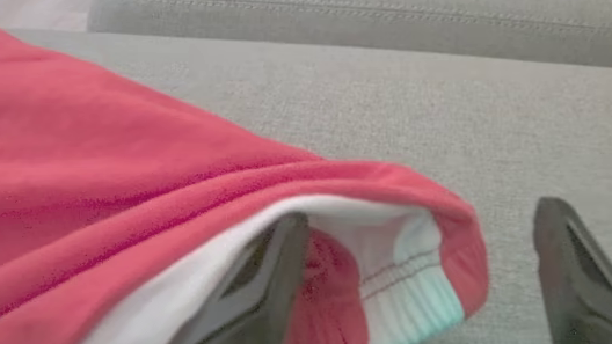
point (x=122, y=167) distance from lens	15.3 cm
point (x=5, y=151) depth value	16.2 cm
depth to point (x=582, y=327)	7.4 cm
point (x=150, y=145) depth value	15.9 cm
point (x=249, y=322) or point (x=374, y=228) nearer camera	point (x=249, y=322)
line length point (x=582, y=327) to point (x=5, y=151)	14.6 cm
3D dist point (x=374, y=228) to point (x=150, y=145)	7.0 cm
